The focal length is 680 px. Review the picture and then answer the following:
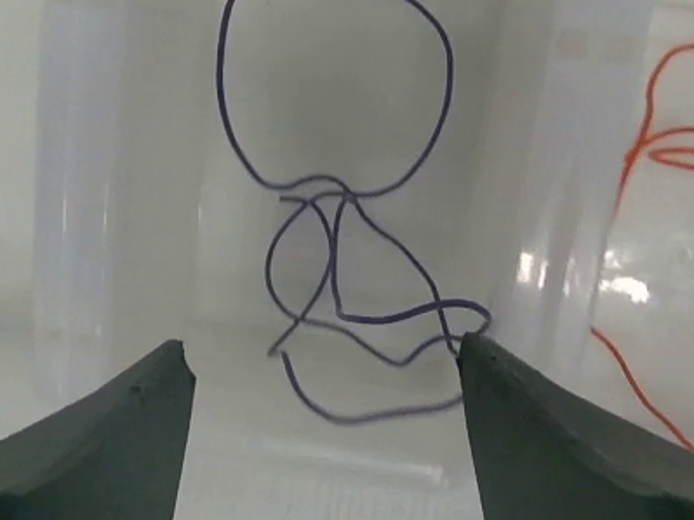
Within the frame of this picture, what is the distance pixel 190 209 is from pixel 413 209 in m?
0.08

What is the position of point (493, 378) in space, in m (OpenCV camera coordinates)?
(0.026, 0.021, 0.123)

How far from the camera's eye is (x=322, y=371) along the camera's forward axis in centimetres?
24.8

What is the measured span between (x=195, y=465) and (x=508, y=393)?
18.7 centimetres

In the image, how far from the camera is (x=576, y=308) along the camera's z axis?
0.555 feet

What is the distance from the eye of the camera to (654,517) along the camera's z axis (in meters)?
0.06

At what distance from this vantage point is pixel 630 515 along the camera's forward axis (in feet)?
0.22

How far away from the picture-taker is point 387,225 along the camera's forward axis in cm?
24.0

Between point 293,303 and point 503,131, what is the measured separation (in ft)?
0.31

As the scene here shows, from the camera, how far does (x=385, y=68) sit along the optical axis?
22.9cm

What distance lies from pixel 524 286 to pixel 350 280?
88mm

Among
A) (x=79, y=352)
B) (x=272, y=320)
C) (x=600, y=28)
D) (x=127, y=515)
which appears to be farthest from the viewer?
(x=272, y=320)

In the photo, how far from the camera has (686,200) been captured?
23.0cm

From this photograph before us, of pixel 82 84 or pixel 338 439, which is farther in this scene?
pixel 338 439

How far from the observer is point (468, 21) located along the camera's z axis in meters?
0.22

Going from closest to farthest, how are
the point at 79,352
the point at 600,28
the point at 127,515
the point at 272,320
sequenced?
the point at 127,515 < the point at 600,28 < the point at 79,352 < the point at 272,320

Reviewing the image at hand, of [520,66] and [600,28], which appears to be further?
[520,66]

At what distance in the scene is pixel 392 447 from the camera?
220 mm

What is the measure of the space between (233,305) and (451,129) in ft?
0.33

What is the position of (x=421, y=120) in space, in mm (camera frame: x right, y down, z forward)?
(25, -47, 231)

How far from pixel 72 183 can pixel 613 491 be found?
145 millimetres

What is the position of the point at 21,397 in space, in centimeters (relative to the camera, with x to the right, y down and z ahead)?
(-13.1, 5.5, 26.8)
